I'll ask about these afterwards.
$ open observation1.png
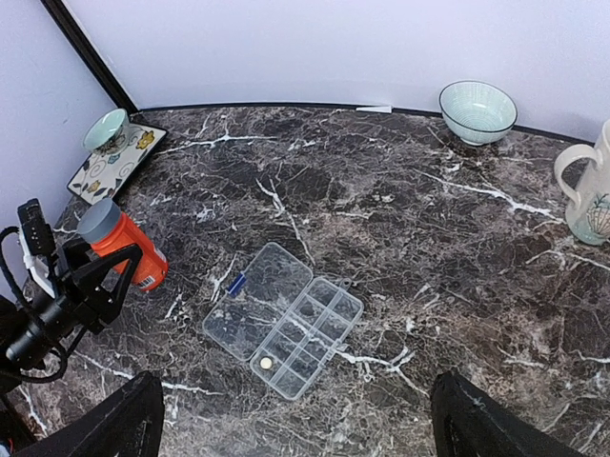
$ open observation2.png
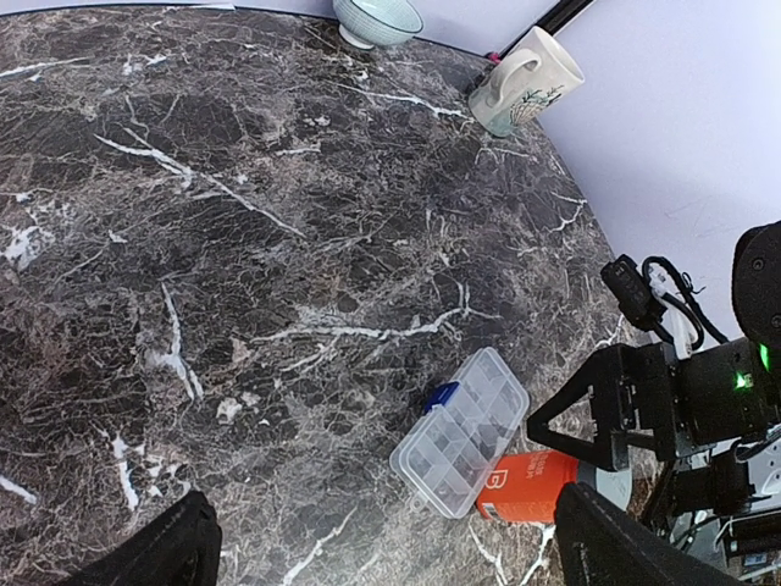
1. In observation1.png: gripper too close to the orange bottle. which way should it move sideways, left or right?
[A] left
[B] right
[B]
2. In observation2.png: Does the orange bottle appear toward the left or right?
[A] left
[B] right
[B]
